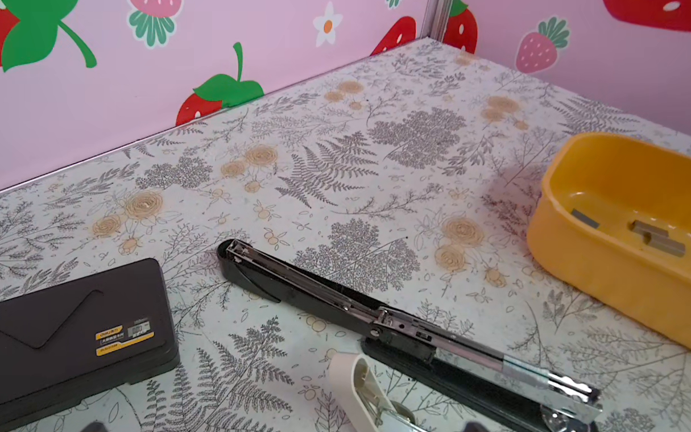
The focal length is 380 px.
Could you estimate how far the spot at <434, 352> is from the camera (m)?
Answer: 0.272
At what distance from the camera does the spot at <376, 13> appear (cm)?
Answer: 69.7
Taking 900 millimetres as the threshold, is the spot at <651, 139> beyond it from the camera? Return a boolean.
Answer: False
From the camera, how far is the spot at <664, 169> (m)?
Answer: 0.409
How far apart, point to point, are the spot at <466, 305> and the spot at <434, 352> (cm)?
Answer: 7.7
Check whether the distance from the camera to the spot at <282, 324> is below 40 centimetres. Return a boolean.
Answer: True
